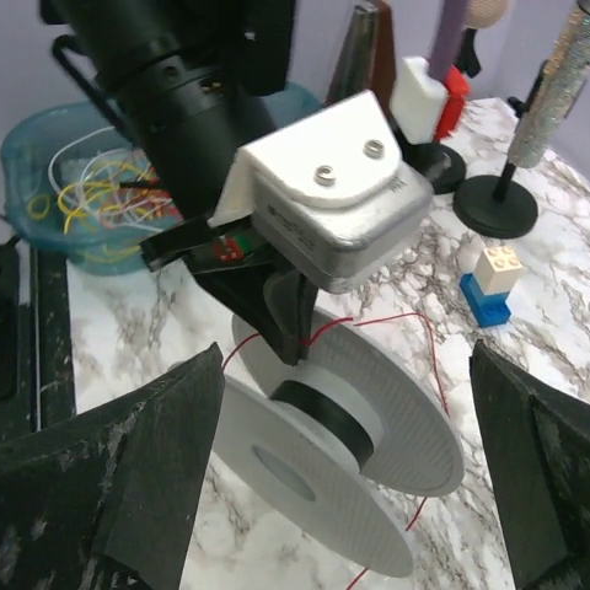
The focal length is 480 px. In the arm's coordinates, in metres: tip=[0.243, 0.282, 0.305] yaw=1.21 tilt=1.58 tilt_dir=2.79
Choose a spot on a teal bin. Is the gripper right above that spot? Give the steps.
Teal bin: at (85, 242)
Spot straight below the gripper: (319, 566)
Offset right in the picture ≈ -0.236 m
Offset up in the picture ≈ 0.248 m
Picture right, in the arm's axes = (cos(yaw), sin(yaw)) = (cos(1.21), sin(1.21)) = (0.353, 0.936)
Picture up, in the arm's axes = (-sin(yaw), cos(yaw)) = (-0.936, 0.353)
Move = offset right * picture right + offset up * picture up = -0.236 * (0.353, 0.936) + 0.248 * (-0.936, 0.353) = (-0.315, -0.133) m
New position = tip + move = (0.243, 0.282) + (-0.315, -0.133) = (-0.072, 0.149) m
Length of the move = sqrt((-0.315)^2 + (-0.133)^2) = 0.342 m
Lined up (within 0.02 m)? 0.342 >= 0.02, so no
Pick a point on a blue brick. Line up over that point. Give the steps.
Blue brick: at (489, 307)
Spot straight below the gripper: (319, 566)
Offset right in the picture ≈ 0.169 m
Offset up in the picture ≈ 0.247 m
Picture right, in the arm's axes = (cos(yaw), sin(yaw)) = (cos(1.21), sin(1.21)) = (0.353, 0.936)
Picture up, in the arm's axes = (-sin(yaw), cos(yaw)) = (-0.936, 0.353)
Move = offset right * picture right + offset up * picture up = 0.169 * (0.353, 0.936) + 0.247 * (-0.936, 0.353) = (-0.172, 0.245) m
New position = tip + move = (0.243, 0.282) + (-0.172, 0.245) = (0.071, 0.527) m
Length of the move = sqrt((-0.172)^2 + 0.245^2) = 0.299 m
Lined up to begin with (within 0.02 m)? 0.299 >= 0.02, so no
